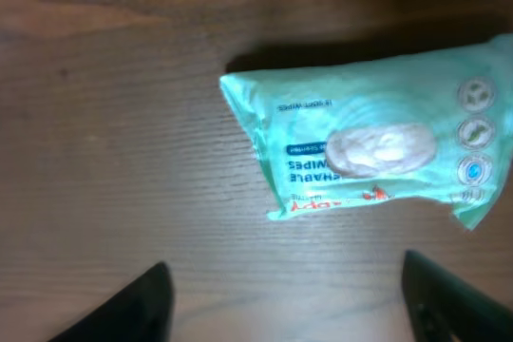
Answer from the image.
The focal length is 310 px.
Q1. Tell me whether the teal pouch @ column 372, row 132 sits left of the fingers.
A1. No.

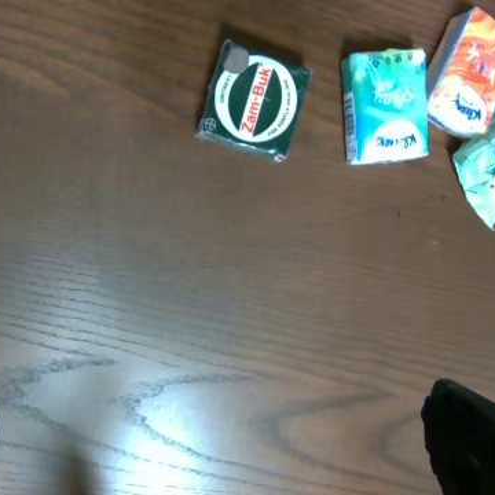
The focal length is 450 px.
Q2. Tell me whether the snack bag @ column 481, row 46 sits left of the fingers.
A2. No.

